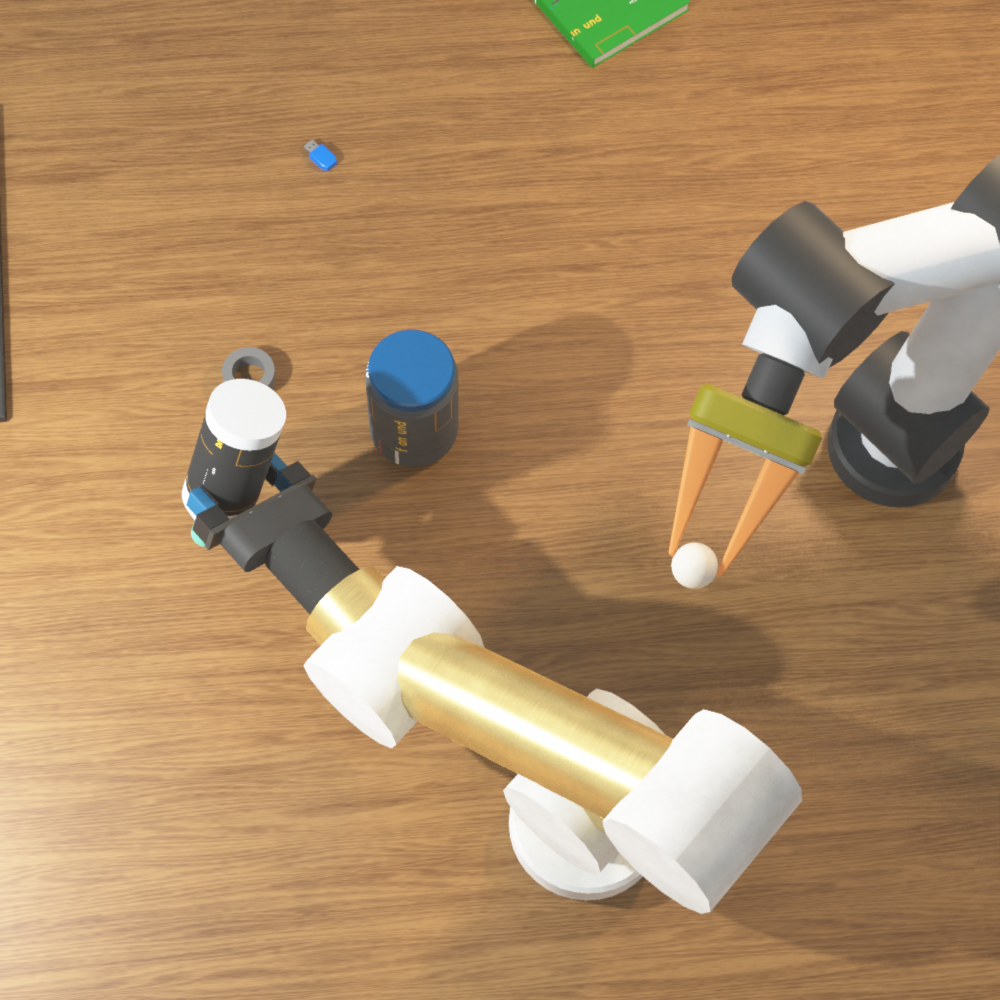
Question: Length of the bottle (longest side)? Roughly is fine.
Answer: approximately 0.1 metres

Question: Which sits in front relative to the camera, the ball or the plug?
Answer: the ball

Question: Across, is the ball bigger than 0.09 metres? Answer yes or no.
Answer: no

